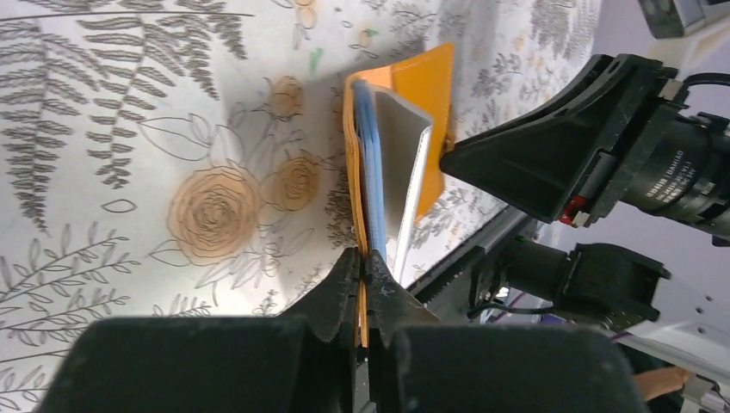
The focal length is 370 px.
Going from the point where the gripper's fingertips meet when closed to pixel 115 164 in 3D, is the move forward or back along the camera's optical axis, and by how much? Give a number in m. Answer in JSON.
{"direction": "back", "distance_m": 0.033}

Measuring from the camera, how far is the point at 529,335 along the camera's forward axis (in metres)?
0.03

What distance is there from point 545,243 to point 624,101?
489 millimetres

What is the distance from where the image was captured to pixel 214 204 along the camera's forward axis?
0.478ft

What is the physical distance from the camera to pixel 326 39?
0.17 metres

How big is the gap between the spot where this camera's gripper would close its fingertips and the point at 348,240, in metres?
0.07

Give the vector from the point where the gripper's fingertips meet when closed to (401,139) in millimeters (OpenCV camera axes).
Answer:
(17, -49, 9)

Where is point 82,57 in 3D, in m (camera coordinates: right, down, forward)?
(-0.080, -0.043, 0.103)

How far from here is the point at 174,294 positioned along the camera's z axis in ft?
0.47

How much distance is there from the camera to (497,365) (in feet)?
0.10

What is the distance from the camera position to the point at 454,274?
358mm

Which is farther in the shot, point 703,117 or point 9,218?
point 703,117

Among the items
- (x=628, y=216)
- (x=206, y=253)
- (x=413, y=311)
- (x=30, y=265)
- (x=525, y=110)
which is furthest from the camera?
(x=628, y=216)

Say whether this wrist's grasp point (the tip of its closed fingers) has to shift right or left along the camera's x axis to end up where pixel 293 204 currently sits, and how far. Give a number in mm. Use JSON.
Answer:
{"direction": "left", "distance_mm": 33}

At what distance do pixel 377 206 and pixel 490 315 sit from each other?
39.4 centimetres

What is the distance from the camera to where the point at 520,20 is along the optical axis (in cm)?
33.1

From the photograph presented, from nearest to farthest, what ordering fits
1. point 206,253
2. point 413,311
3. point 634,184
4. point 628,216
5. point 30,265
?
point 413,311, point 30,265, point 206,253, point 634,184, point 628,216

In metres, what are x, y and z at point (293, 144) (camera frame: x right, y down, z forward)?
(-0.033, -0.030, 0.169)

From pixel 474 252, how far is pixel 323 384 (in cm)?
35.2

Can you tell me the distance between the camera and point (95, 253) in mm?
117

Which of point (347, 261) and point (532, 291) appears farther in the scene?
point (532, 291)

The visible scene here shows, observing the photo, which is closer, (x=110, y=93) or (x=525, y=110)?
(x=110, y=93)

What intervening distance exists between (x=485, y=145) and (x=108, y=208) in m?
0.20

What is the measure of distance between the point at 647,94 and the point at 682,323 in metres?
0.27

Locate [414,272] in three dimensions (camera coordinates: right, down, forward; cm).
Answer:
(3.8, 4.9, 29.3)

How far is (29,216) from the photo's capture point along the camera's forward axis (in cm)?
10.3

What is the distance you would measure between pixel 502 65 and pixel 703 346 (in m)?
0.32
